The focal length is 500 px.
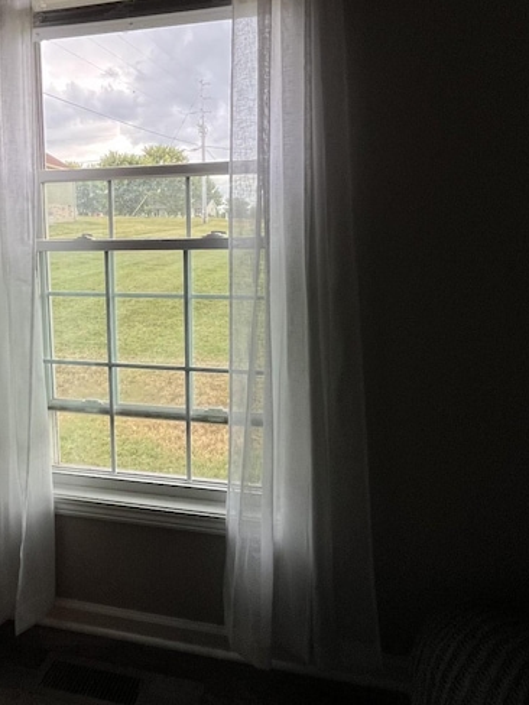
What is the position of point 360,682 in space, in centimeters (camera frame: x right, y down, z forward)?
(27, 97, 168)

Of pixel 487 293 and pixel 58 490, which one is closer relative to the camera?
pixel 487 293

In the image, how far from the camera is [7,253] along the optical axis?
145 cm

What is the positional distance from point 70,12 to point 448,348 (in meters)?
1.55

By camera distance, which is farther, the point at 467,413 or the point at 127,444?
the point at 127,444

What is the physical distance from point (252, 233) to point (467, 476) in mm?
904

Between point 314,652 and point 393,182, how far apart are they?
1356 mm

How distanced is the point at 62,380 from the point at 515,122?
1.60 meters

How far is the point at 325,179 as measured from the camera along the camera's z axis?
131cm

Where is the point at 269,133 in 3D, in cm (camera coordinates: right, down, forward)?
(1, -59, 129)

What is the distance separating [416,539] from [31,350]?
1.28m

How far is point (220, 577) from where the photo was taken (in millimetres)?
1735

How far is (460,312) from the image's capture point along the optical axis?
144 centimetres

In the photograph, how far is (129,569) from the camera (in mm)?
1776

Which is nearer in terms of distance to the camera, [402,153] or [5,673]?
[402,153]

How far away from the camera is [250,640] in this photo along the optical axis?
1.57 meters

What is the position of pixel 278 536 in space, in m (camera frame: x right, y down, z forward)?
(0.03, 0.53, 1.56)

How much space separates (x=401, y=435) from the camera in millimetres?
1528

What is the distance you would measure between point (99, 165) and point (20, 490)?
1.10m

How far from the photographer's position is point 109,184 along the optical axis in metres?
1.55

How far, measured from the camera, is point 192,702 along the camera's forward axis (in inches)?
62.4
